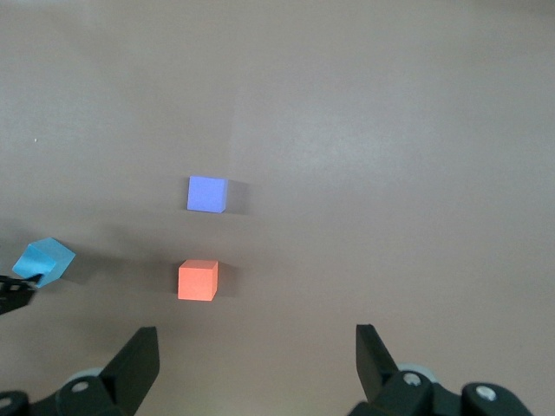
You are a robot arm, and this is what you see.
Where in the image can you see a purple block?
x=205, y=193
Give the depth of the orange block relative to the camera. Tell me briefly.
Close to 0.615 m.
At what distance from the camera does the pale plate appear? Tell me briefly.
I'd need a view that shows the pale plate, and this one doesn't.
